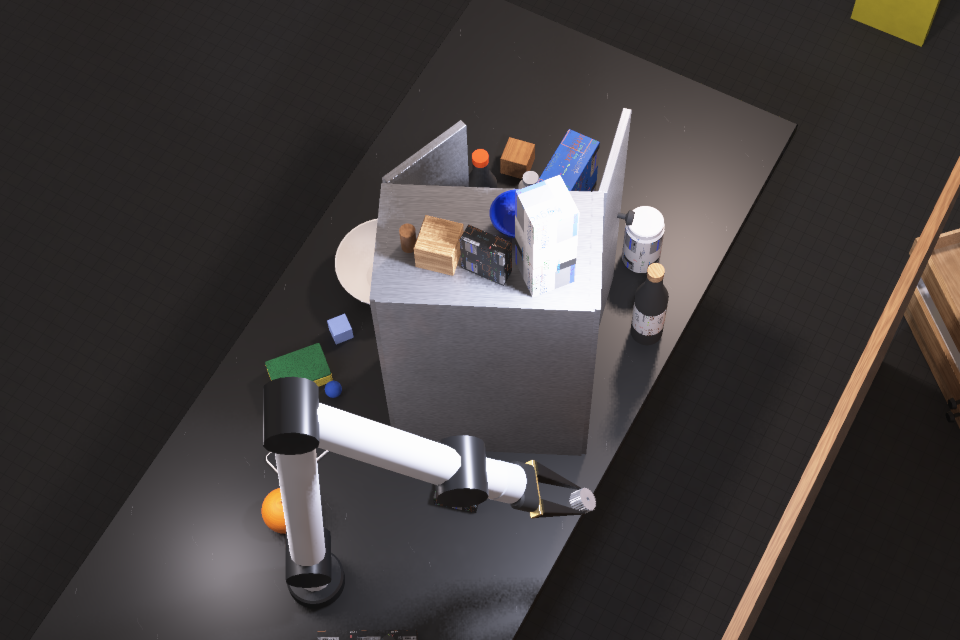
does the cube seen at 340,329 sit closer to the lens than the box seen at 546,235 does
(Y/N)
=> N.
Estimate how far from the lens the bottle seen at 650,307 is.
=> Around 287 centimetres.
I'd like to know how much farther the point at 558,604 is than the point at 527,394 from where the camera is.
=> Around 88 centimetres.
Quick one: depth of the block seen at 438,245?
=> Around 240 centimetres.
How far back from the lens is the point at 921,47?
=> Around 425 centimetres.
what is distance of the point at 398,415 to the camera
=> Around 279 centimetres.
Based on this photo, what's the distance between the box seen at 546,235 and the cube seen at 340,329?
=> Around 81 centimetres.
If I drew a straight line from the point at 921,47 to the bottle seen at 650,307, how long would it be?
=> Around 176 centimetres.
